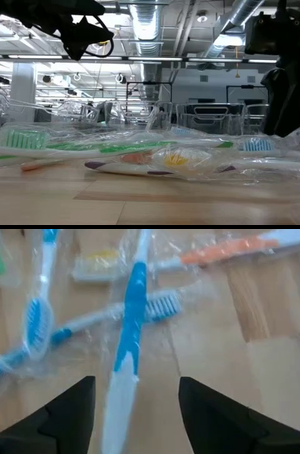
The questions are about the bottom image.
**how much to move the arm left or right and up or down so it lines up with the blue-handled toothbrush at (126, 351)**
Left 0.2 in, up 0.3 in

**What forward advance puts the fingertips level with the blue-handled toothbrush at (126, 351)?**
About 0.9 in

